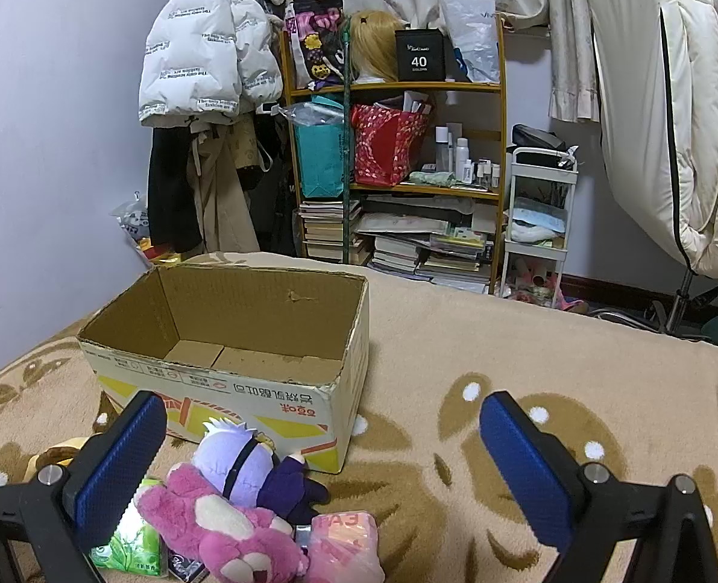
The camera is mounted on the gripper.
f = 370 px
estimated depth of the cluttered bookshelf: 1.10 m.
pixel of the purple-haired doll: (x=247, y=460)
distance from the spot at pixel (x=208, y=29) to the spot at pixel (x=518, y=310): 1.03 m.
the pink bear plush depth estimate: 0.19 m.
